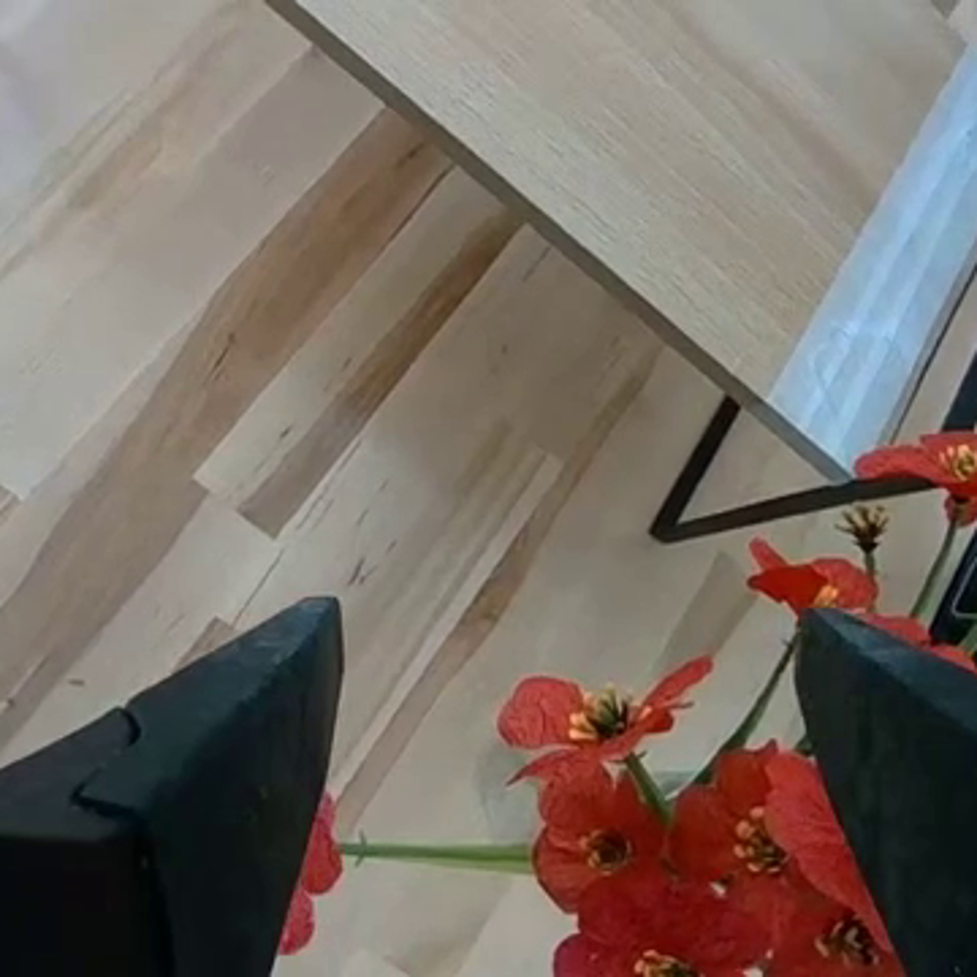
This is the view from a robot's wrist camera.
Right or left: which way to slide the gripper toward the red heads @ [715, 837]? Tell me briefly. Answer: From what I can see, right.
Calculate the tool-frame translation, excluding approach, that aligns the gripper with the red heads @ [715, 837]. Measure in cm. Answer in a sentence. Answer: Move 2.8 cm right and 5.6 cm down.
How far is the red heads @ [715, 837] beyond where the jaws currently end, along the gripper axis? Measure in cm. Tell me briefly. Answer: Close to 3.0 cm.
